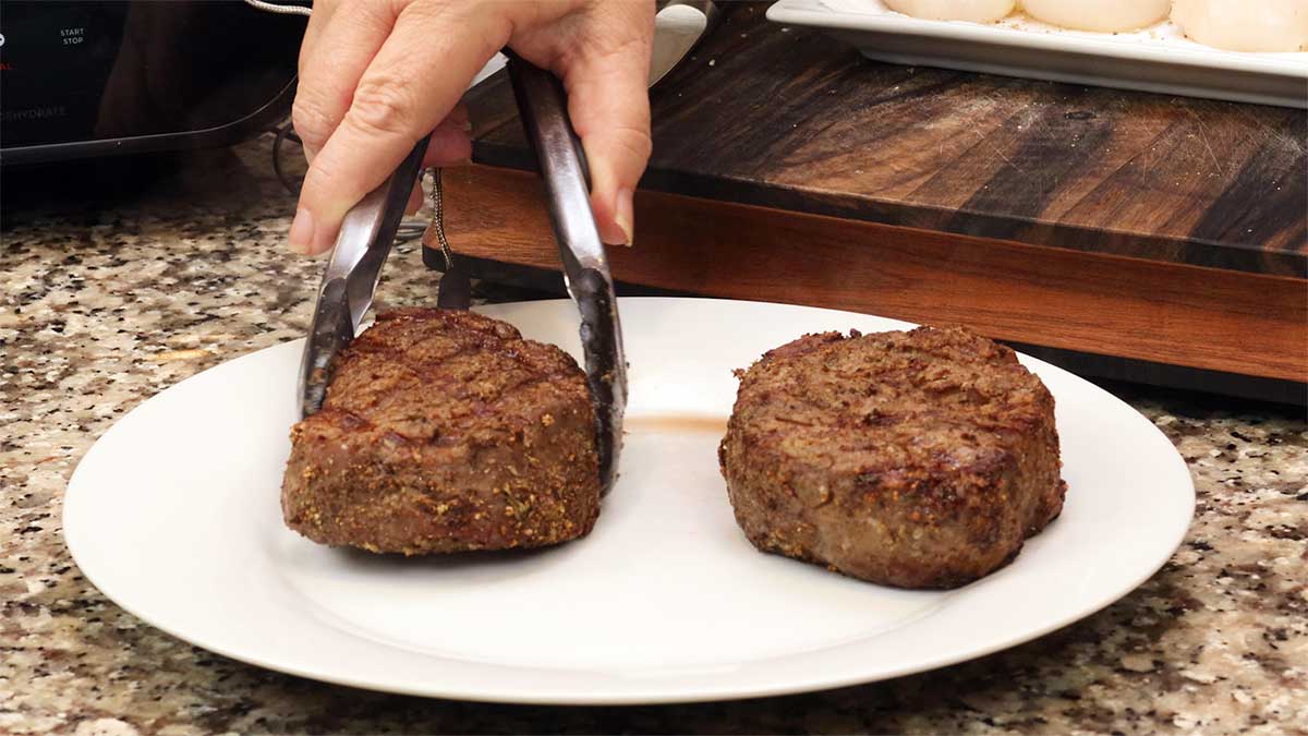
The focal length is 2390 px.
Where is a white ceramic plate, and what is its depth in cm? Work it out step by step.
Pixel: (606, 581)
Edge pixels: (72, 542), (1178, 542)
Apparent size = 1178 − 72 = 1106 px
True size ≈ 26.2 cm
Depth = focal length × true size ÷ apparent size = 2390 × 26.2 ÷ 1106 = 56.6 cm
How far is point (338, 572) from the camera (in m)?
0.575
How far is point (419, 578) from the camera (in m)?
0.573
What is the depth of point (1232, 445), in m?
0.650
